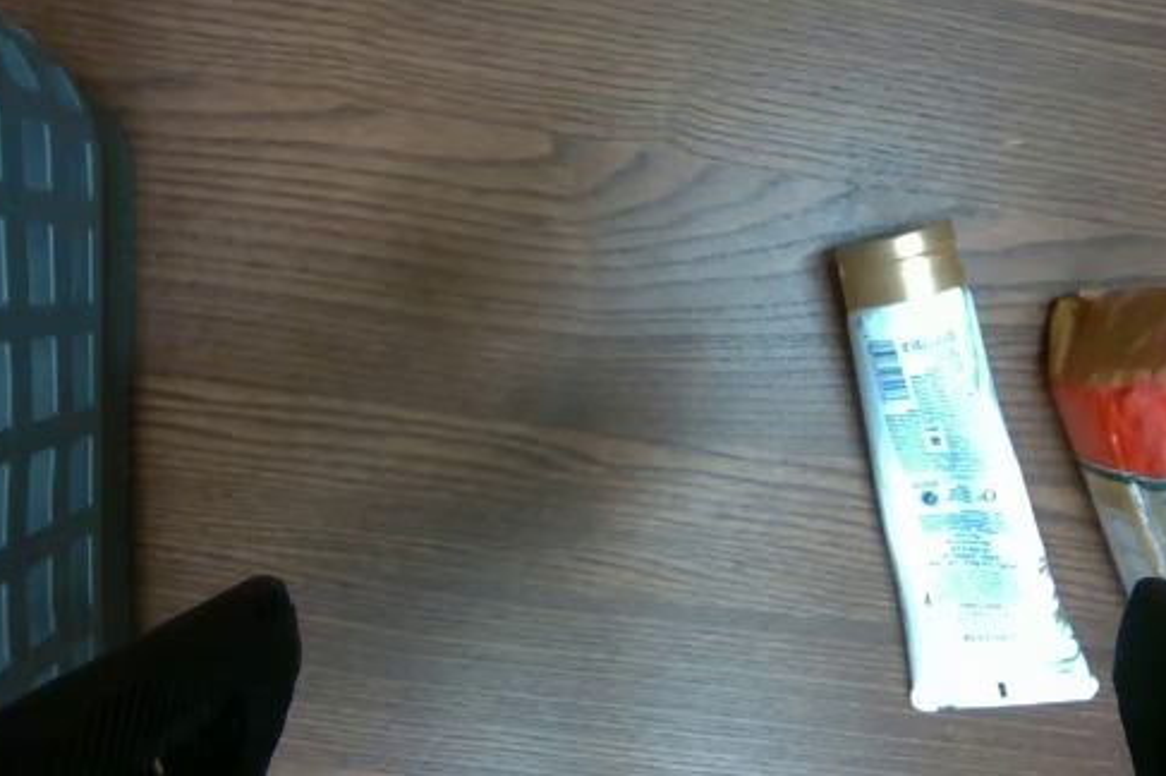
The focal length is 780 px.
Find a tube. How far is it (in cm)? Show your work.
Pixel: (992, 645)
Edges: (894, 239), (1007, 704)
Apparent size = √((1007 − 894)² + (704 − 239)²) = 479 px
Actual size ≈ 20.0 cm
Depth = focal length × actual size / apparent size = 780 × 20.0 / 479 = 32.6 cm
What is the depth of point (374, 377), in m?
0.326
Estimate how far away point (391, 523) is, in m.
0.331
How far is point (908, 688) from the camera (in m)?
0.354
